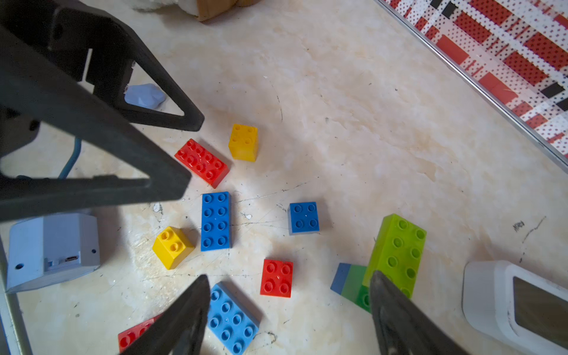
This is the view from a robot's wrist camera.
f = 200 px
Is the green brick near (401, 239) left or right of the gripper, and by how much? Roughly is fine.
Right: 4 in
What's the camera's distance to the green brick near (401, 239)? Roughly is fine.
Around 7 in
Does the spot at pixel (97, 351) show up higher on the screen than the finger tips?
No
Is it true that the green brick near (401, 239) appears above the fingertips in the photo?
Yes
